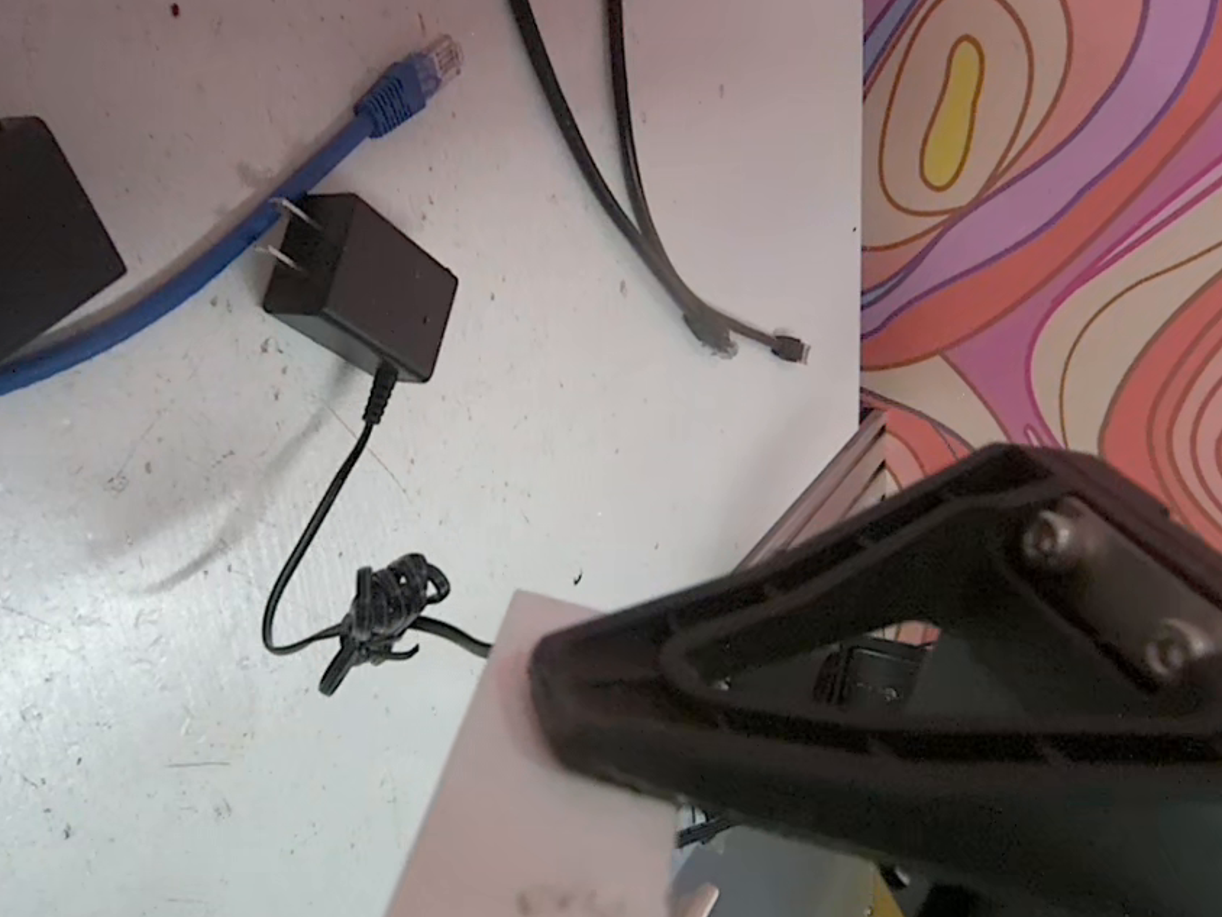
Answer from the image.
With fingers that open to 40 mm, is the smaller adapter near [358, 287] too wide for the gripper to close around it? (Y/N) Y
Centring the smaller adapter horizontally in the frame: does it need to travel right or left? right
